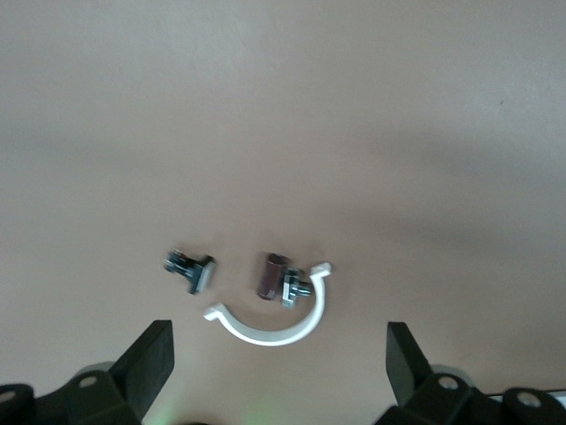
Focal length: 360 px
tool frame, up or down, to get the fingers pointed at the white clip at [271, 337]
down
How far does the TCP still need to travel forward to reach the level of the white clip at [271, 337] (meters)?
0.376
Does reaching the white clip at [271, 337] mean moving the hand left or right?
left
